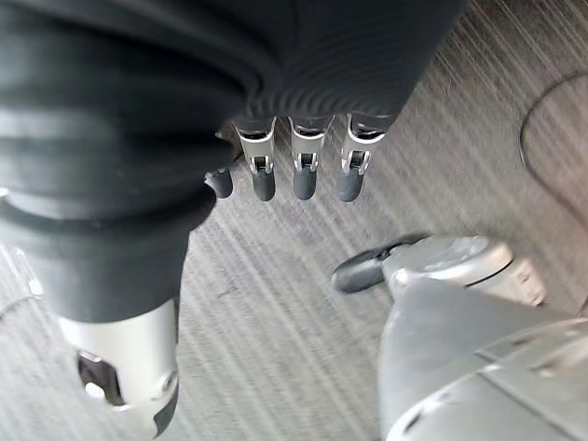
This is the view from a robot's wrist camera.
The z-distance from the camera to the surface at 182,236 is seven centimetres.
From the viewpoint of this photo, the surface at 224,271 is sixty-one centimetres away.
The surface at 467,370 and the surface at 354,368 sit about forty-seven centimetres from each other.
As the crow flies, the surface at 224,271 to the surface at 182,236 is fifty-seven centimetres.
